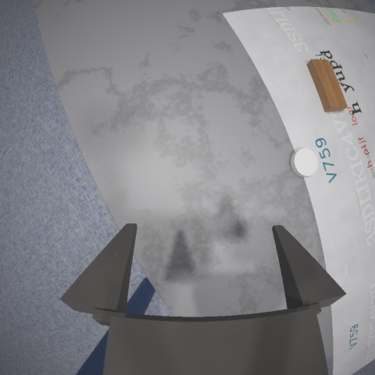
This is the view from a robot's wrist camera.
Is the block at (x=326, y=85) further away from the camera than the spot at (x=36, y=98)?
nope

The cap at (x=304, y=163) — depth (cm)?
22.9cm

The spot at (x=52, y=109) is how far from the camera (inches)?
45.6in

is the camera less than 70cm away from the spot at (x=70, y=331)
nope

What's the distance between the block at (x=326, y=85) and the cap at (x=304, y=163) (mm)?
119mm

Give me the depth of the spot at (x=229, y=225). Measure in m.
0.244m

